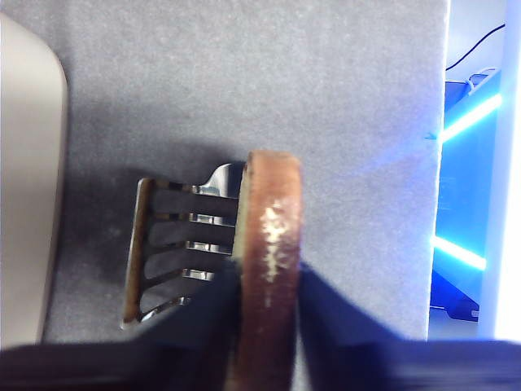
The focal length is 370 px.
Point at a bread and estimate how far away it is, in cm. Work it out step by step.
Pixel: (266, 243)
Endpoints: (241, 269), (297, 273)
Size in the image = √((297 - 241)² + (273 - 269)²) = 56 px
Real size ≈ 1.4 cm
Distance from the camera = focal length × real size / size in the image = 370 × 1.4 / 56 = 9.2 cm
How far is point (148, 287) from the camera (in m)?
0.25
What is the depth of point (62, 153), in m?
0.24
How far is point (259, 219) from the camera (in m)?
0.09
